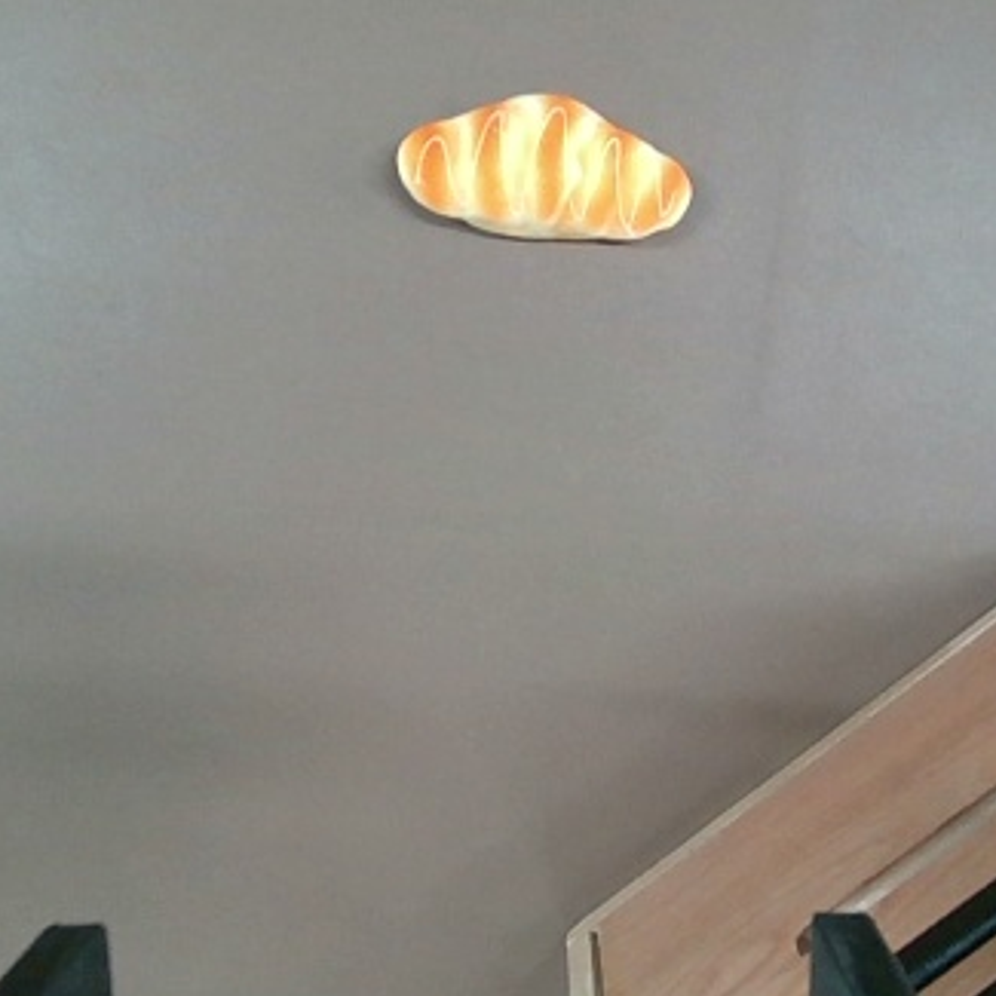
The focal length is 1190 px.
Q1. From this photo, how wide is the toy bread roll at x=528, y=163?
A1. about 6.1 cm

